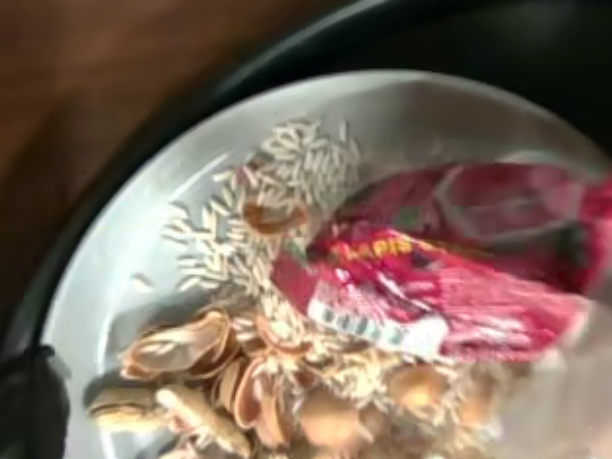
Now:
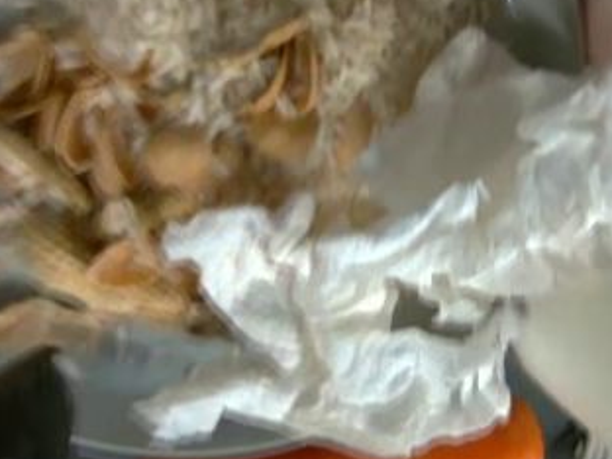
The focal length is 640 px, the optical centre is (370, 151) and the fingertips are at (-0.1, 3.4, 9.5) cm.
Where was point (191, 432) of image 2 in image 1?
out of view
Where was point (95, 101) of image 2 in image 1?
[262, 367]
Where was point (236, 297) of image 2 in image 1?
out of view
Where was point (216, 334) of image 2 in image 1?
out of view
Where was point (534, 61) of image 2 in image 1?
out of view
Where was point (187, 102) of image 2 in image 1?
[338, 375]
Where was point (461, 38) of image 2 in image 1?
[572, 310]
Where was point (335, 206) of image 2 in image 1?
[460, 456]
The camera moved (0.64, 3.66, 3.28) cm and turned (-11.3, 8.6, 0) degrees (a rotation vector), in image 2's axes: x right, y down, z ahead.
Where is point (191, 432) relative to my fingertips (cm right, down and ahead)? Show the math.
Match in image 1: out of view, so can't triangulate
Estimated depth ~ 17.7 cm
Right of the camera = (x - centre x) * depth / focal length = (191 - 370) * 17.7 / 640 = -5.0 cm
Down from the camera = (y - centre y) * depth / focal length = (432 - 151) * 17.7 / 640 = 7.8 cm
From the fingertips = (right, down, depth) - fingertips = (-5.0, 7.8, 17.7) - (-0.1, 3.4, 9.5) = (-4.9, 4.4, 8.2) cm
Would the fingertips close on that exact spot? no
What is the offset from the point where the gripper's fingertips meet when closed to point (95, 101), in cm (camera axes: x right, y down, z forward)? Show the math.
Match in image 1: (262, 367)
Lens distortion: small
Without the rotation = (262, 367) rotated by (11.3, -8.6, 0) degrees = (167, 239)
Parallax in y = 239 - 101 = 138 px
Pixels from centre = 239 - 151 = 88 px
Depth = (focal length * move down - pixels from centre * move ahead) / parallax = (640 * 3.66 - 88 * 3.28) / 138 = (2342.4 - 288.64) / 138 = 2053.76 / 138 = 14.9 cm
Right of the camera = (x - centre x) * depth / focal length = (95 - 370) * 14.9 / 640 = -6.4 cm
Down from the camera = (y - centre y) * depth / focal length = (101 - 151) * 14.9 / 640 = -1.2 cm
From the fingertips = (right, down, depth) - fingertips = (-6.4, -1.2, 14.9) - (-0.1, 3.4, 9.5) = (-6.3, -4.6, 5.4) cm
Would the fingertips close on that exact spot? no
